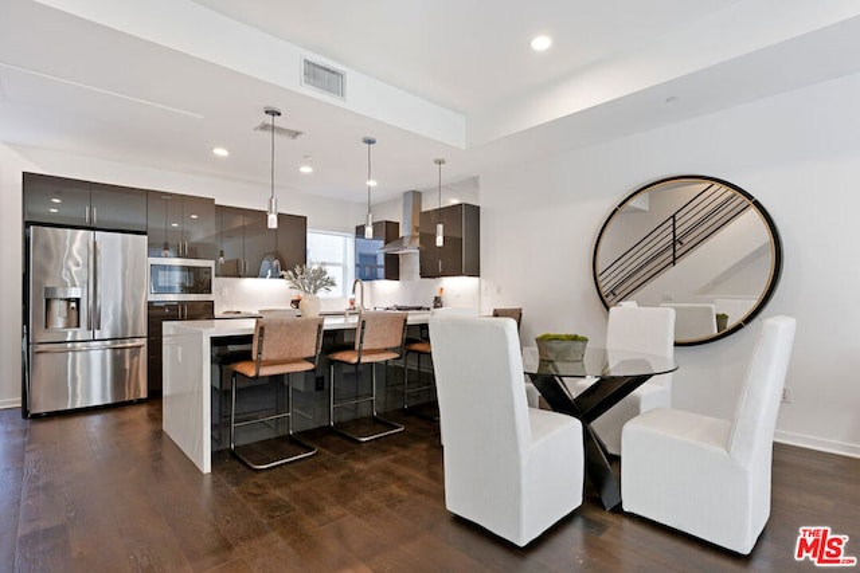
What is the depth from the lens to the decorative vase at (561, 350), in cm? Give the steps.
Edges: (537, 350), (586, 351)
Actual size across the view ≈ 27.7 cm
Apparent size = √((586 − 537)² + (351 − 350)²) = 49 px
Focal length ≈ 430 px
Distance from the camera = focal length × actual size ÷ apparent size = 430 × 27.7 ÷ 49 = 243.1 cm
